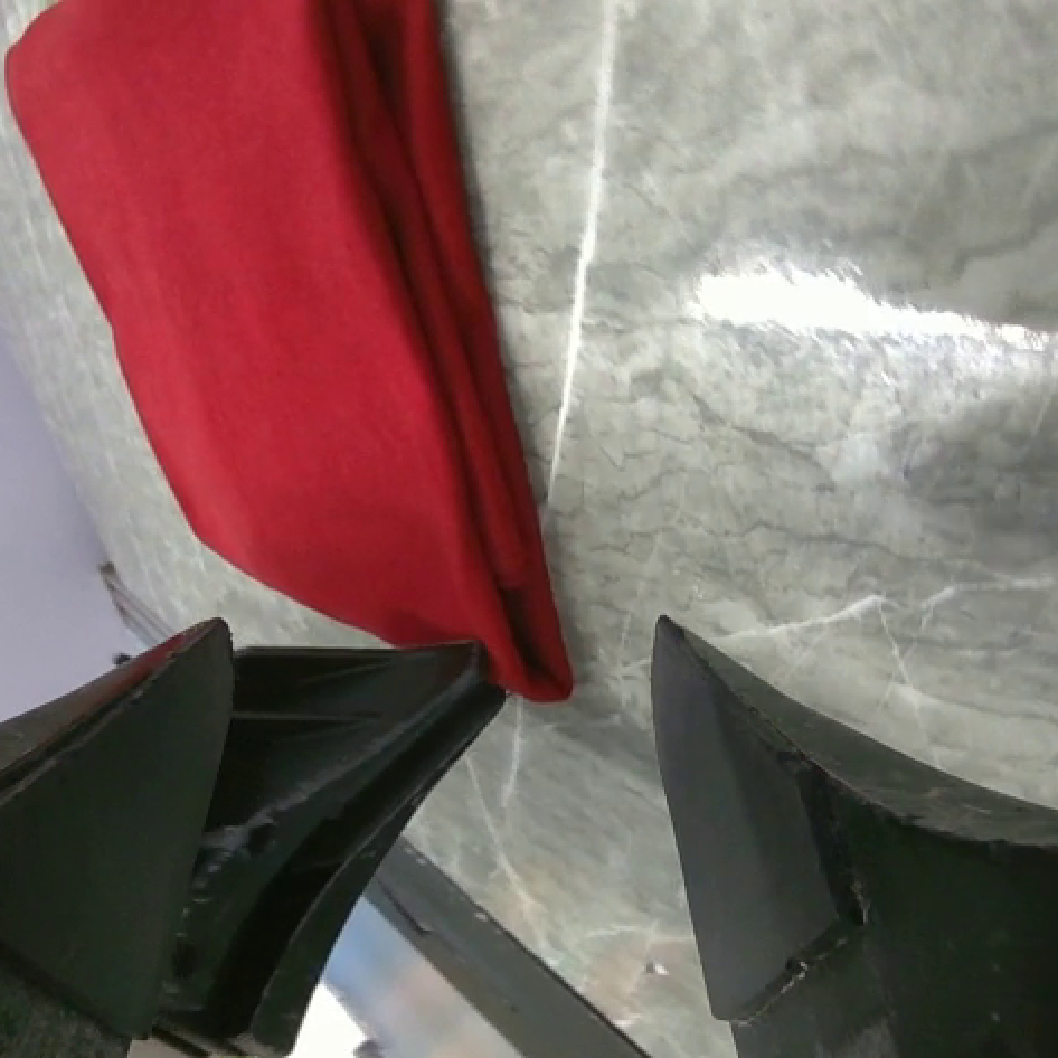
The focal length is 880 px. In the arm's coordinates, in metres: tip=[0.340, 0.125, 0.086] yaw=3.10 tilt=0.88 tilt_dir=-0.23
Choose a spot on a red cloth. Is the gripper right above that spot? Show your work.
Red cloth: at (251, 166)
Going straight down, the gripper lands at: (718, 468)
Error right in the picture ≈ -0.138 m
Error up in the picture ≈ 0.031 m
Picture right, in the arm's axes = (cos(yaw), sin(yaw)) = (cos(3.10), sin(3.10)) = (-0.999, 0.042)
Picture up, in the arm's axes = (-sin(yaw), cos(yaw)) = (-0.042, -0.999)
Move = error right × picture right + error up × picture up = -0.138 × (-0.999, 0.042) + 0.031 × (-0.042, -0.999) = (0.137, -0.037) m
Target = tip + move = (0.340, 0.125) + (0.137, -0.037) = (0.477, 0.088) m
Distance to move = √(0.137² + (-0.037)²) = 0.142 m
Lined up (within 0.02 m)? 0.142 ≥ 0.02, so no
